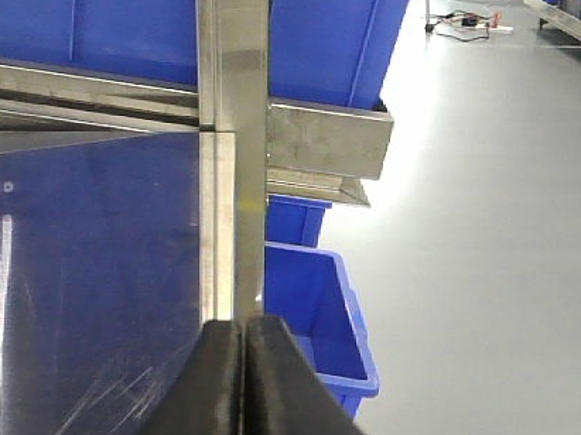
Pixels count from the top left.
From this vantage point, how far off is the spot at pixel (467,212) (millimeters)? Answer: approximately 2285 millimeters
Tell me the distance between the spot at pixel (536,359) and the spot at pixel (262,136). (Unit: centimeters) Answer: approximately 120.7 centimeters
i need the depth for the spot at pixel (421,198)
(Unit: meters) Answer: approximately 2.352 meters
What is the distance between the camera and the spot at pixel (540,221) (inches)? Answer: approximately 88.5 inches
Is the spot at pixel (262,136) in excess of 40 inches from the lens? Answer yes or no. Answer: no
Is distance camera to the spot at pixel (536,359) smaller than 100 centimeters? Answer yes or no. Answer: no
